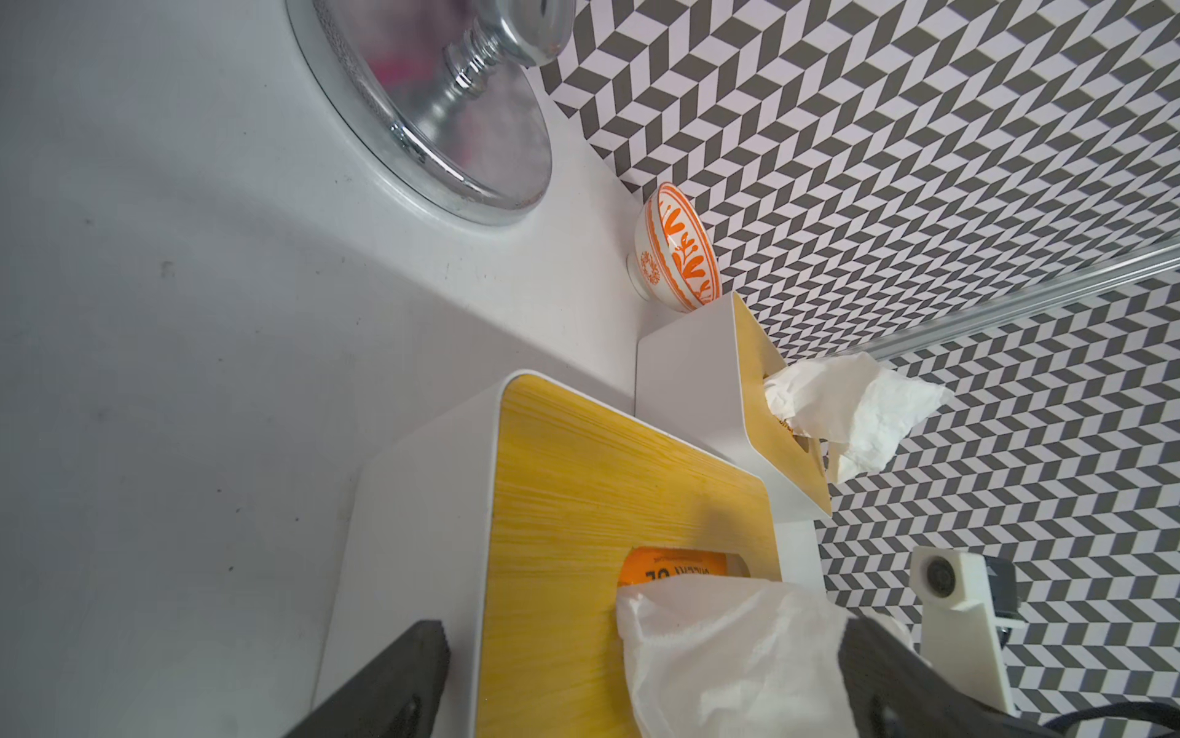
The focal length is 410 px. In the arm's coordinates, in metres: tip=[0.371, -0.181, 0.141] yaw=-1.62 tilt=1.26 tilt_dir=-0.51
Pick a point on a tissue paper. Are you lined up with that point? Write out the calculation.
Tissue paper: pixel (845, 401)
Where the gripper would land if it went straight down: (553, 634)
Error right in the image ~ 0.232 m
Error up in the image ~ 0.158 m
Image right, in the arm's axes = (cos(yaw), sin(yaw)) = (cos(-1.62), sin(-1.62)) = (-0.049, -0.999)
Image up, in the arm's axes = (-sin(yaw), cos(yaw)) = (0.999, -0.049)
Move = error right * image right + error up * image up = 0.232 * (-0.049, -0.999) + 0.158 * (0.999, -0.049) = (0.146, -0.240) m
Target = tip + move = (0.371, -0.181) + (0.146, -0.240) = (0.517, -0.421) m
Length of the move = sqrt(0.146**2 + (-0.240)**2) = 0.281 m
Lined up (within 0.02 m)? 0.281 >= 0.02, so no
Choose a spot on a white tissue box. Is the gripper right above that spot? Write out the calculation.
White tissue box: pixel (707, 360)
Where the gripper would land if it went straight down: (553, 634)
Error right in the image ~ 0.154 m
Error up in the image ~ 0.180 m
Image right, in the arm's axes = (cos(yaw), sin(yaw)) = (cos(-1.62), sin(-1.62)) = (-0.049, -0.999)
Image up, in the arm's axes = (-sin(yaw), cos(yaw)) = (0.999, -0.049)
Move = error right * image right + error up * image up = 0.154 * (-0.049, -0.999) + 0.180 * (0.999, -0.049) = (0.172, -0.163) m
Target = tip + move = (0.371, -0.181) + (0.172, -0.163) = (0.543, -0.344) m
Length of the move = sqrt(0.172**2 + (-0.163)**2) = 0.237 m
Lined up (within 0.02 m)? 0.237 >= 0.02, so no
